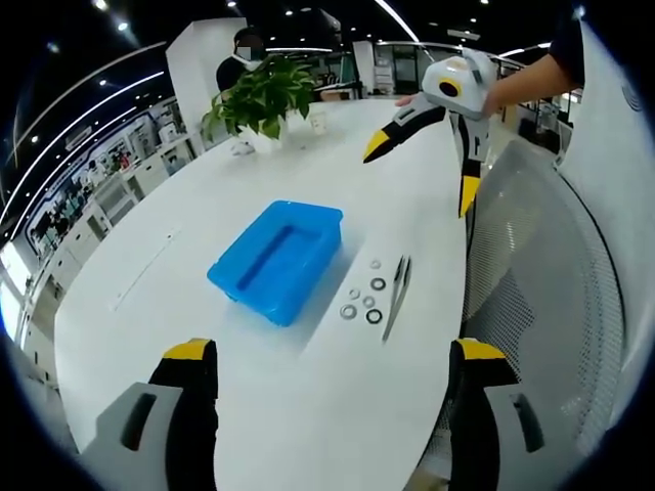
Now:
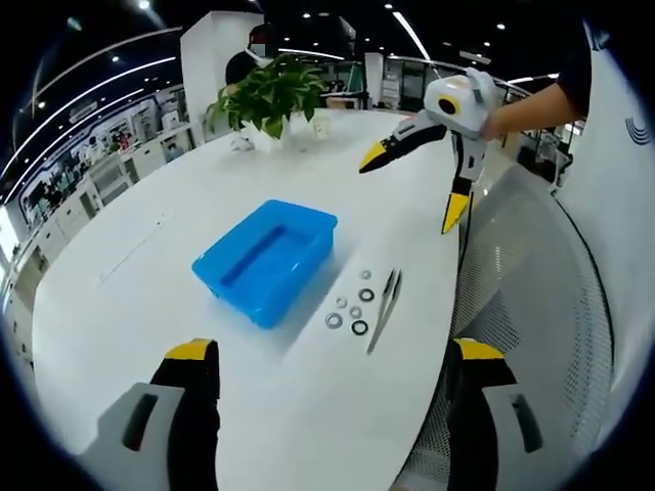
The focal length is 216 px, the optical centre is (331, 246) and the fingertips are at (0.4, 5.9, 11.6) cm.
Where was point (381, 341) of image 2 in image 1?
[395, 328]
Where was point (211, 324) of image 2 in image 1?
[228, 328]
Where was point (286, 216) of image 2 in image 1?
[292, 215]
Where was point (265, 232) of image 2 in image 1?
[274, 233]
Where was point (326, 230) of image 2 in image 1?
[333, 225]
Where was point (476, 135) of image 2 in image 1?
[479, 115]
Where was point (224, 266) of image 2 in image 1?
[239, 270]
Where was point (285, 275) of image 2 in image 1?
[297, 273]
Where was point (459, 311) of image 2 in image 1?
[471, 292]
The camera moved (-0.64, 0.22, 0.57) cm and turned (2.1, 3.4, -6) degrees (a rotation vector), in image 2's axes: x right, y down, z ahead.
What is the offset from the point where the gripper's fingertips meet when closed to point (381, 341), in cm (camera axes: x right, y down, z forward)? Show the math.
Same point in image 1: (395, 328)
Lens distortion: small
Without the rotation = (395, 328) rotated by (-2.1, -3.4, 6) degrees = (373, 342)
Disparity in x = 373 - 381 = -8 px, too small to triangulate
Estimated depth ~ 21.1 cm
Right of the camera ~ 5.3 cm
Down from the camera ~ 10.2 cm
Offset = (right, down, depth) - fingertips = (5.3, 10.2, 21.1) - (0.4, 5.9, 11.6) = (4.9, 4.3, 9.5) cm
Between the fingers? no
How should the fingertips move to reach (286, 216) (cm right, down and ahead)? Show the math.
Same point in image 1: (292, 215)
Lens distortion: small
Without the rotation = (292, 215) rotated by (-2.1, -3.4, 6) degrees = (282, 218)
Disparity in x = 282 - 286 = -4 px, too small to triangulate
Estimated depth ~ 33.1 cm
Right of the camera ~ -7.1 cm
Down from the camera ~ -4.7 cm
Offset = (right, down, depth) - fingertips = (-7.1, -4.7, 33.1) - (0.4, 5.9, 11.6) = (-7.5, -10.6, 21.5) cm
Between the fingers? no
